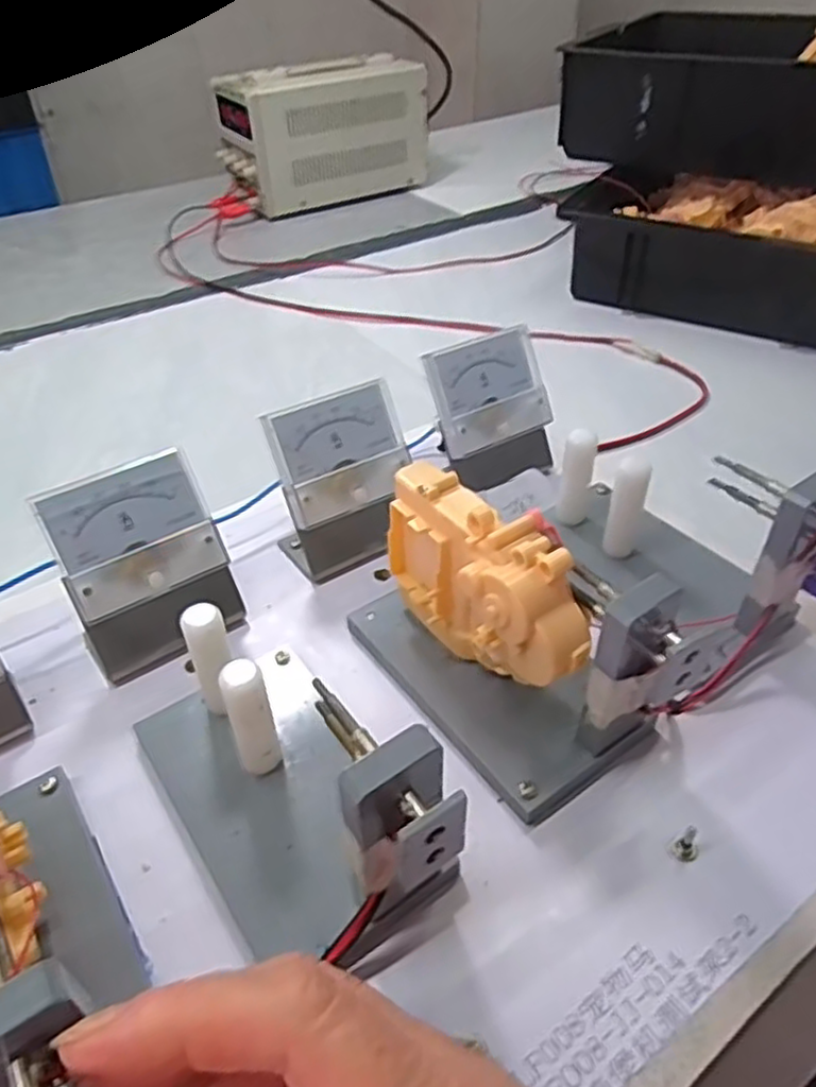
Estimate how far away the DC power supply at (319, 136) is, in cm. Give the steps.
Edges: (220, 136), (427, 136)
Physical span: about 28.1 cm
Span in the image = 427 - 220 = 207 px
Focal length: about 740 px
Distance from the camera = focal length * physical span / span in the image = 740 * 28.1 / 207 = 100.5 cm
